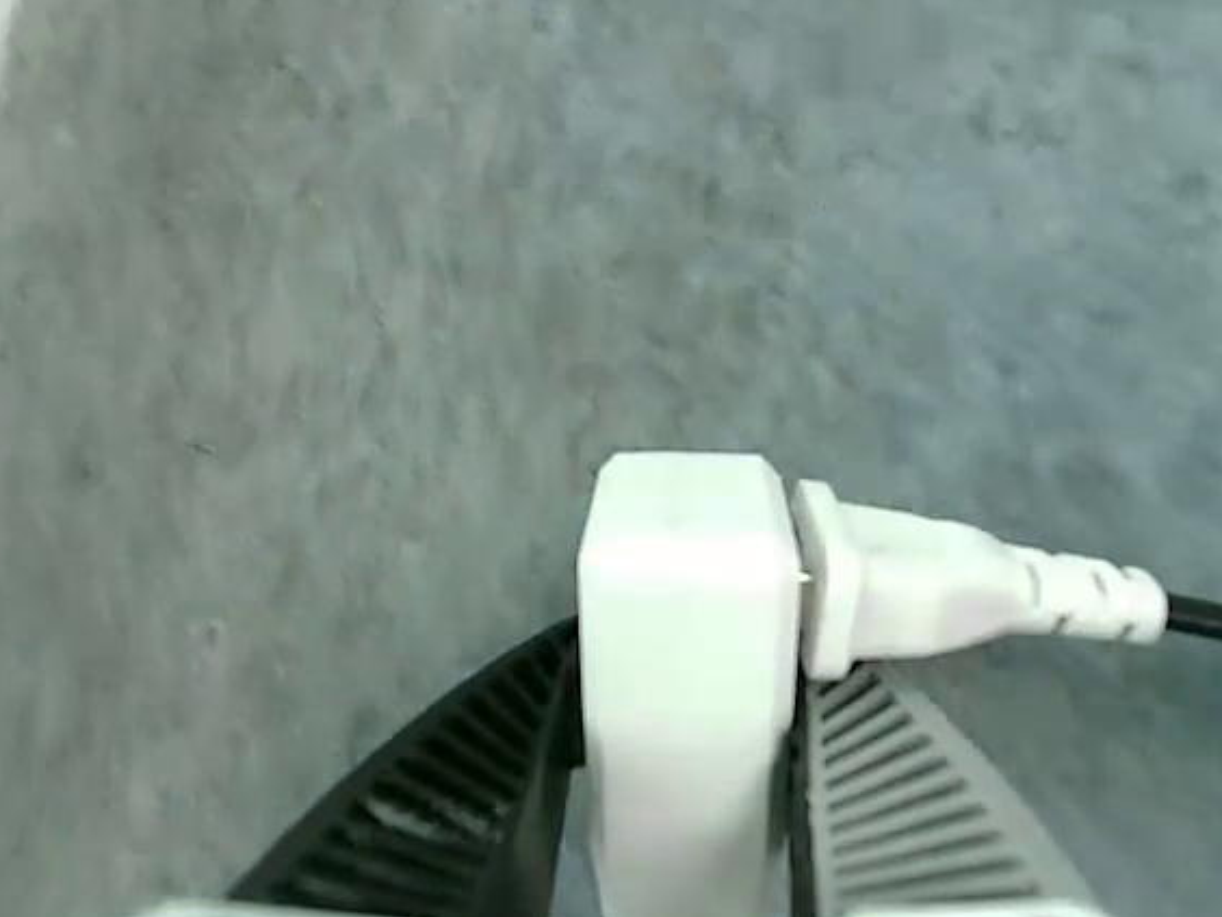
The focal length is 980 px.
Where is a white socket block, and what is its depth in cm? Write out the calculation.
Location: (685, 560)
Edges: (583, 696), (791, 696)
Apparent size = 791 - 583 = 208 px
Real size ≈ 2.2 cm
Distance from the camera = focal length * real size / apparent size = 980 * 2.2 / 208 = 10.4 cm
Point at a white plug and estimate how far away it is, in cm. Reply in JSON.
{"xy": [908, 584], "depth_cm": 10.3}
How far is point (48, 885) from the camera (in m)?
0.22
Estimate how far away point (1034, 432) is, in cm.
14.0
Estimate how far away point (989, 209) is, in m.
0.14
